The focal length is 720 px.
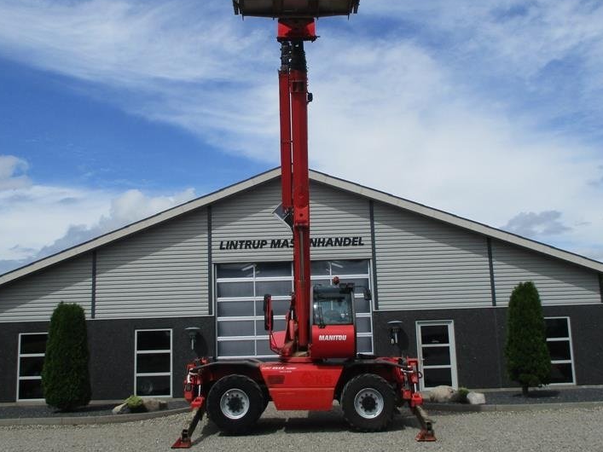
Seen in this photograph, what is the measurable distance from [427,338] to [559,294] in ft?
12.5

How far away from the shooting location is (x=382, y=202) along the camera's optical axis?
66.6ft

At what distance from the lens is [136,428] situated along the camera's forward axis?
14.6 metres

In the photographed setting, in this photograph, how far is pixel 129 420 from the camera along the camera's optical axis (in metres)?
15.7

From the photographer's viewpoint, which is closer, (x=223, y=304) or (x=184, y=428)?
(x=184, y=428)

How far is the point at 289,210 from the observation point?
14391mm

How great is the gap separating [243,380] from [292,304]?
6.75 ft

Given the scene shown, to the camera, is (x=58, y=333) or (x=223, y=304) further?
(x=223, y=304)

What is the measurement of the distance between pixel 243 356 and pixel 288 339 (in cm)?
558

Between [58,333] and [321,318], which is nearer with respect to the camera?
[321,318]

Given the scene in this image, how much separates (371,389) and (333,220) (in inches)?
306

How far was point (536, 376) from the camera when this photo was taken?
57.4 feet

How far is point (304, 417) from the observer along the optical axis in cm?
1544

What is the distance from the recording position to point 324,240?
796 inches

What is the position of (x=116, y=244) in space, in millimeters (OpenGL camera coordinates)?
(-5159, -511, -20012)

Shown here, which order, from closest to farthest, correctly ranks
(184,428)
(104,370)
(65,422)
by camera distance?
(184,428) < (65,422) < (104,370)

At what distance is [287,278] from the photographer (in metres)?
20.2

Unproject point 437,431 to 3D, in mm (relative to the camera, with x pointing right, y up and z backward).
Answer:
(2374, -3608, -12944)

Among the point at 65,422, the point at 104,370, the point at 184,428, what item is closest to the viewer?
the point at 184,428

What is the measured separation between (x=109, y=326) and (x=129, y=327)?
1.77 ft

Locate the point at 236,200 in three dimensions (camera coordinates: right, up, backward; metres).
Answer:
(-1.83, 0.71, -20.33)

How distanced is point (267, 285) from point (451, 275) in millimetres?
5114

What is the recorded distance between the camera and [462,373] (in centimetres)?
1979
